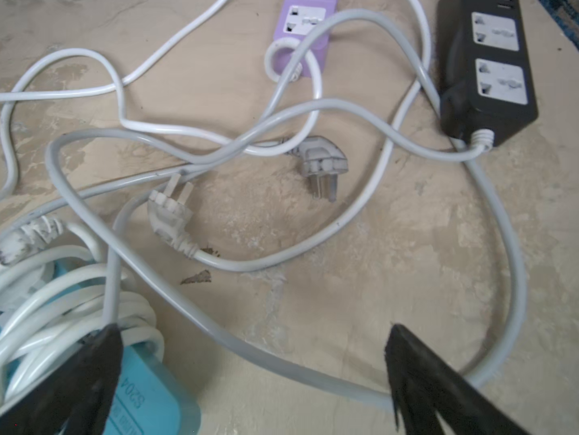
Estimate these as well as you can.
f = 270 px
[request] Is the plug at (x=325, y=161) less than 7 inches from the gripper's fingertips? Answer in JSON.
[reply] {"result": true}
